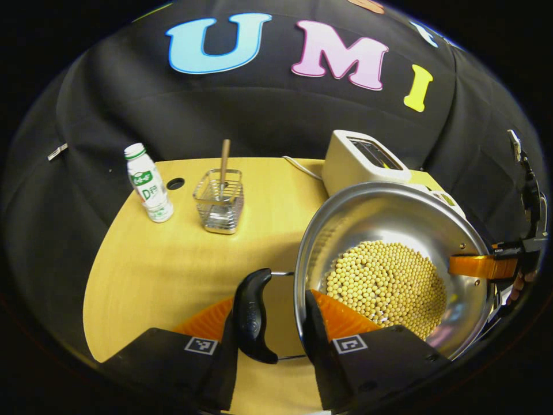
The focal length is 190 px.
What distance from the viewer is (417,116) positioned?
1.956 ft

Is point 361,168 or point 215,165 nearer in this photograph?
point 361,168

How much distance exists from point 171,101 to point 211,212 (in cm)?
48.8

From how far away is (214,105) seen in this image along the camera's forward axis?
20.51 inches

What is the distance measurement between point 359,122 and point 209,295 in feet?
2.680

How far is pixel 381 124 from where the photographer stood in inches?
25.45

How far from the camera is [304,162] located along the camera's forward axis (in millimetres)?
609

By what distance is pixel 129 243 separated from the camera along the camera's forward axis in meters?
0.309

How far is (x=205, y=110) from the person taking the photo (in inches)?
20.67

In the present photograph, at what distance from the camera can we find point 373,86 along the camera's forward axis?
500mm

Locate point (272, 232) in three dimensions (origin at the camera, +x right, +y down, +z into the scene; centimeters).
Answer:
(-0.8, 6.0, 39.4)

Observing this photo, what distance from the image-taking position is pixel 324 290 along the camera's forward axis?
0.572 feet

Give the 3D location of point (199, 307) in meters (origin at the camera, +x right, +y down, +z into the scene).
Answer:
(-0.127, 0.185, 0.246)

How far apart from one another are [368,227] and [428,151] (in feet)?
3.433

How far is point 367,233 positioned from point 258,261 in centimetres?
20.6

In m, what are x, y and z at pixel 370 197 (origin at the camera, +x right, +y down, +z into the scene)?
(0.108, -0.013, 0.195)

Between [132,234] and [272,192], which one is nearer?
[132,234]

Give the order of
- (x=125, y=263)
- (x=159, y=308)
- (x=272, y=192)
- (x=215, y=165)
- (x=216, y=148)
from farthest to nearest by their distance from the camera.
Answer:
(x=216, y=148) → (x=215, y=165) → (x=272, y=192) → (x=125, y=263) → (x=159, y=308)

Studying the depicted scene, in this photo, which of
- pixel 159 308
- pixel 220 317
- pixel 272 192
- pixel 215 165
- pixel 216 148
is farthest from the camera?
pixel 216 148

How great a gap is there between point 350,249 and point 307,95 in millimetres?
606

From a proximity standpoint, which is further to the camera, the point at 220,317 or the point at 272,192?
the point at 272,192

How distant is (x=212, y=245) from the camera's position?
1.141 ft

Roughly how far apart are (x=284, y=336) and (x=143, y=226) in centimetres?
38.9
